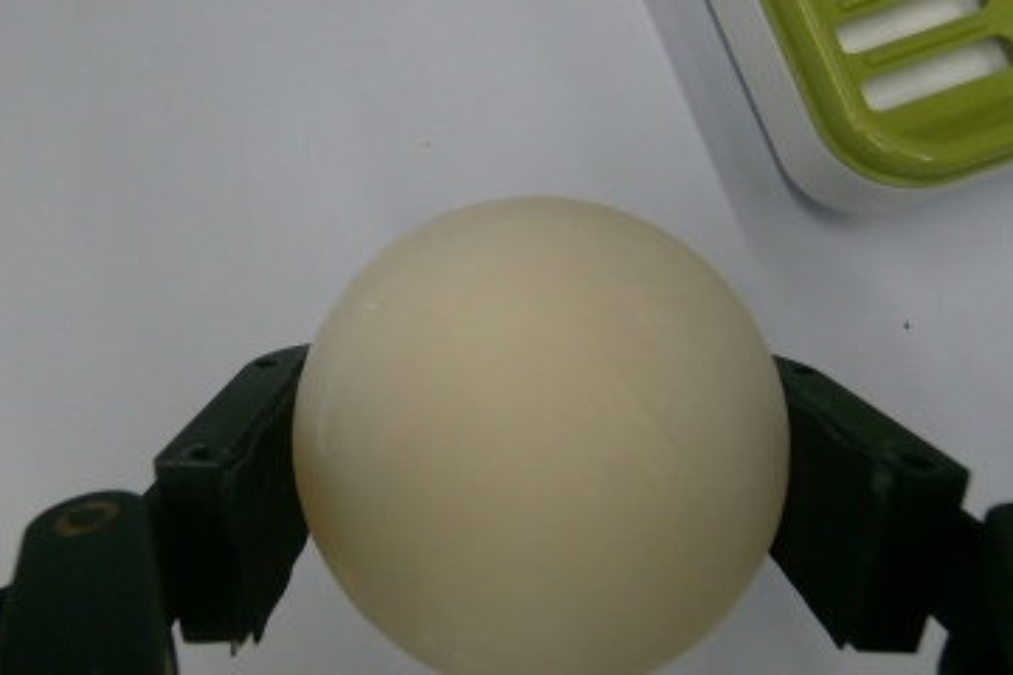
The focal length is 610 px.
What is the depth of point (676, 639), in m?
0.072
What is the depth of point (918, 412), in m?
0.157
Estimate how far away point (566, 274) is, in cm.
7.1
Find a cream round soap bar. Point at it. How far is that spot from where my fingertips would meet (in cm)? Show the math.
Where the fingertips would meet: pixel (511, 372), depth ≈ 11.2 cm
Cream round soap bar: pixel (541, 414), depth ≈ 6.9 cm
Ahead = object depth - fingertip depth = 6.9 - 11.2 = -4.3 cm
Right of the fingertips ≈ 0.0 cm
Down from the fingertips ≈ 0.2 cm
Total distance = sqrt(ahead^2 + right^2 + down^2) = sqrt((-4.3)^2 + 0.0^2 + 0.2^2) = 4.3 cm
